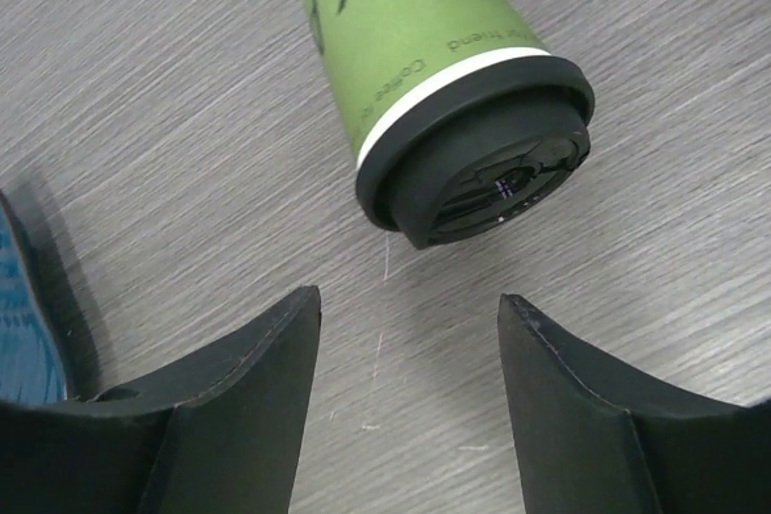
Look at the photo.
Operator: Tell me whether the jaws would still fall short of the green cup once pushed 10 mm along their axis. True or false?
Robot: True
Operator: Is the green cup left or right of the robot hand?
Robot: Right
